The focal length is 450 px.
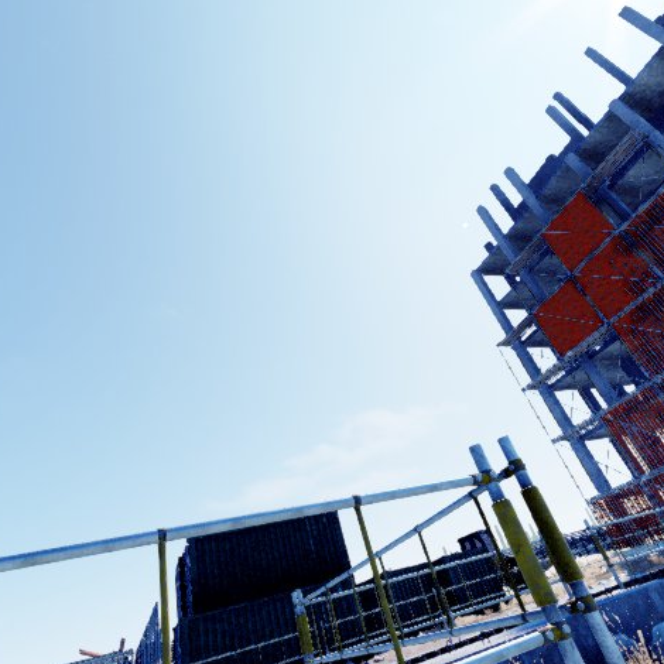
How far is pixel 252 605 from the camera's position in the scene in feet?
50.3

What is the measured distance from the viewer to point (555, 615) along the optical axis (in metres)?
1.55

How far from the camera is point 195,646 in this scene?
1418 cm

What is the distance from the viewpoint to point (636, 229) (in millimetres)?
28144

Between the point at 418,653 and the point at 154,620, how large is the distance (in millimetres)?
7748

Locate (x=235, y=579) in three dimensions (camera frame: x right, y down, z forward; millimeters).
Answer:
(-3569, 8979, 16846)

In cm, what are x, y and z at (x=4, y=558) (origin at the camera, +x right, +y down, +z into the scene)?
(-81, 56, 112)

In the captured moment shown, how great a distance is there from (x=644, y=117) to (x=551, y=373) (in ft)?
60.8

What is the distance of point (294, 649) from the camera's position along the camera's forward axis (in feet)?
49.2

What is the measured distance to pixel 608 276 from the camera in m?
27.8

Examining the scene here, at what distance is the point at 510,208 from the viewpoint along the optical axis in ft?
137

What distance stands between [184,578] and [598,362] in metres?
29.1

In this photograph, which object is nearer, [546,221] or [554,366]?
[554,366]

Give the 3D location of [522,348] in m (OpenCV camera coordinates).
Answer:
(14.92, 1.14, 36.25)

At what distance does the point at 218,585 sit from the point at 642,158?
107ft

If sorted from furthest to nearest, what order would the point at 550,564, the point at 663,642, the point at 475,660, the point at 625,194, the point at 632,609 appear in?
the point at 625,194, the point at 550,564, the point at 632,609, the point at 663,642, the point at 475,660

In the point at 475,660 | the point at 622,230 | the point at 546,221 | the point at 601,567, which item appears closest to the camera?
the point at 475,660

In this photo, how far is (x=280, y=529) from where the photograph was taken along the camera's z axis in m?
18.4

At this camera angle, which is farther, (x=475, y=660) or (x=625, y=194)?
(x=625, y=194)

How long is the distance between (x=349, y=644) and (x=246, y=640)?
3486 mm

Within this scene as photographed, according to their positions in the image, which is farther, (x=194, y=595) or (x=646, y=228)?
(x=646, y=228)

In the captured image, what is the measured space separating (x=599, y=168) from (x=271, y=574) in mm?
28941

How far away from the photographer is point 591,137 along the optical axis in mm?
30974
